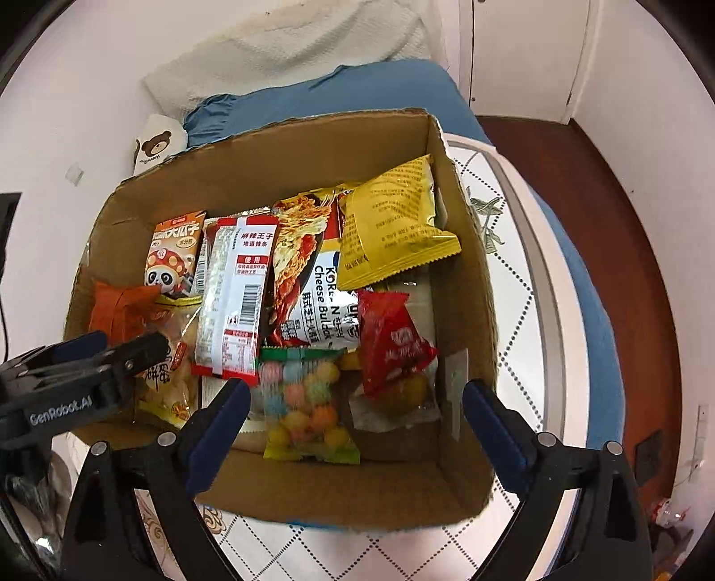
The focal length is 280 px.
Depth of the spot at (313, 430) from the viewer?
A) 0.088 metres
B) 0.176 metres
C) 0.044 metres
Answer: B
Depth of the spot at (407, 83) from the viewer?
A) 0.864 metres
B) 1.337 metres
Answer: A
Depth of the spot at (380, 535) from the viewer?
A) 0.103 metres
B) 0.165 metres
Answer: B
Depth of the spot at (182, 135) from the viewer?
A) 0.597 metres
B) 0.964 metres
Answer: B
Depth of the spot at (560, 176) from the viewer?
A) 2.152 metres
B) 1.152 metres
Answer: B
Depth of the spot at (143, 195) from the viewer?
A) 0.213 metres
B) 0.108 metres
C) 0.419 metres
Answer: A
